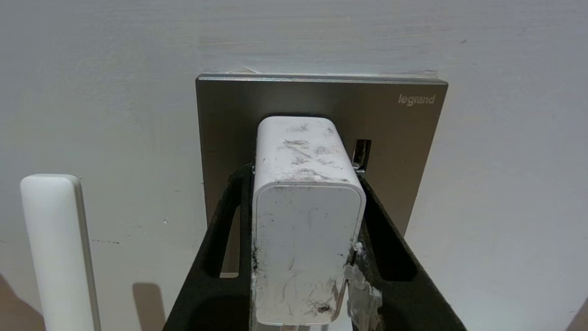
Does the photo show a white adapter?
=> Yes
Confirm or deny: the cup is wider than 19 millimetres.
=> Not in frame
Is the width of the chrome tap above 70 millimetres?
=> Not visible
